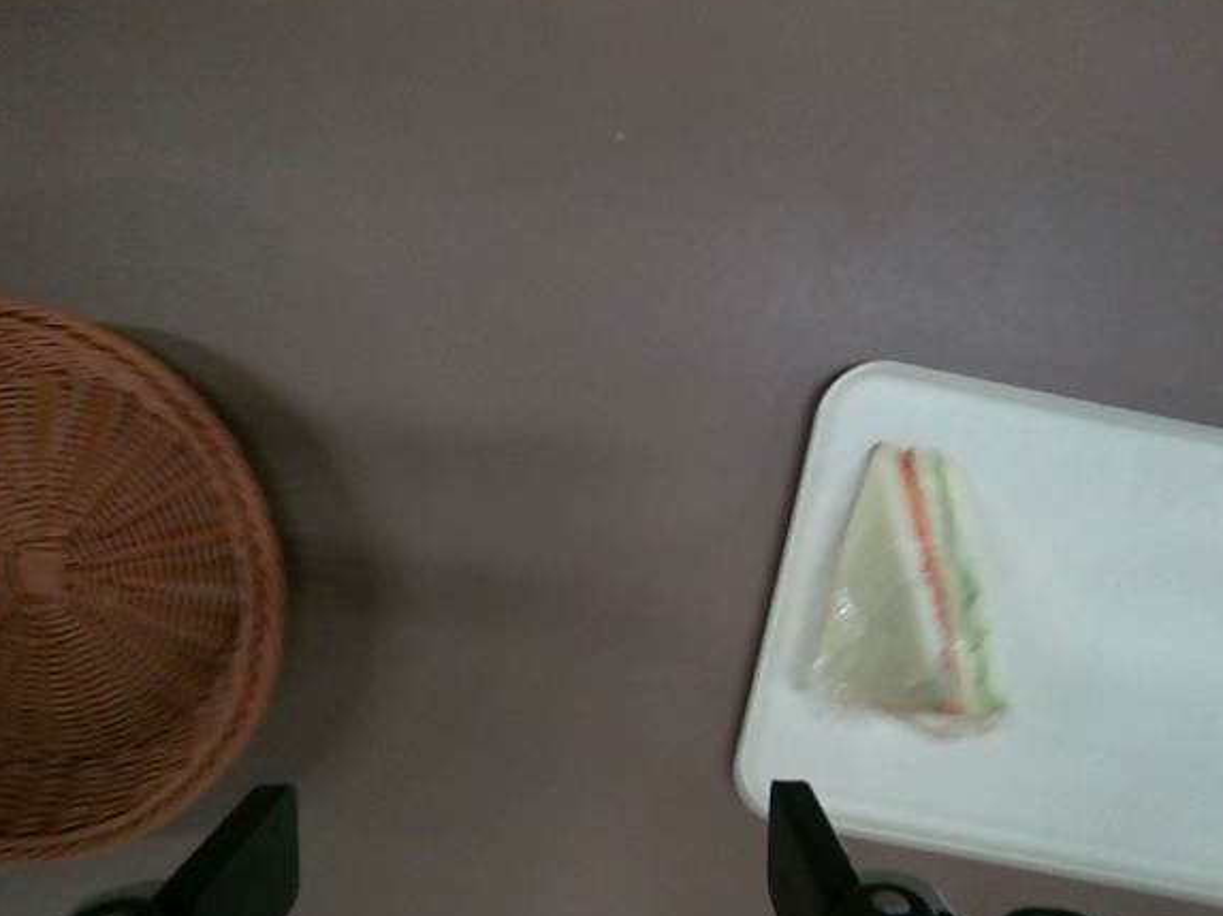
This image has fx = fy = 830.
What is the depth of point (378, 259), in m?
0.45
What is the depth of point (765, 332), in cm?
45.1
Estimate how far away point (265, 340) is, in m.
0.45
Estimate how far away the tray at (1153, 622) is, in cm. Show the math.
True size ≈ 27.0 cm
Edges: (1023, 867), (1117, 411)
Size in the image = sqrt((1117 - 1023)^2 + (867 - 411)^2) = 466 px
Depth = focal length * true size / size in the image = 830 * 27.0 / 466 = 48.1 cm
